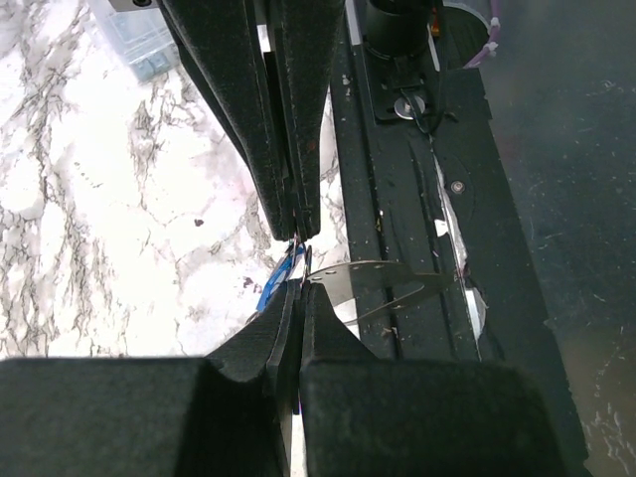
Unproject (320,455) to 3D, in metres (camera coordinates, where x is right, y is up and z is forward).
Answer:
(0.000, -0.016, 0.029)

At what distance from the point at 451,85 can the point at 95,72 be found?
40.4cm

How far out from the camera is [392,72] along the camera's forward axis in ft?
1.332

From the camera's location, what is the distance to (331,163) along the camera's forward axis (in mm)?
384

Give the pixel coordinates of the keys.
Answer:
[374,283]

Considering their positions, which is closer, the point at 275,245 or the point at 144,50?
the point at 275,245

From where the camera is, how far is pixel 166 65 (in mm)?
438

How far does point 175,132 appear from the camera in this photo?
1.350 ft

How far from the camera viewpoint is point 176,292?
351 millimetres

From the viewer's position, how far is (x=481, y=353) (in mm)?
311

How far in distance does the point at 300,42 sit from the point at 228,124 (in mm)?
55

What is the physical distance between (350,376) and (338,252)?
319 millimetres

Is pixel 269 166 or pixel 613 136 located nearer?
pixel 269 166

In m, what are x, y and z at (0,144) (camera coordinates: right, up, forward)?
(-0.355, 0.109, 0.426)

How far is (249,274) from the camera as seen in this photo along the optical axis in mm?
351

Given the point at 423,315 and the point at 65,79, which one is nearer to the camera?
the point at 423,315

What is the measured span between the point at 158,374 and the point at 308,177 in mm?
93

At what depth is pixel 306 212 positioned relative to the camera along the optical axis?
5.04 inches
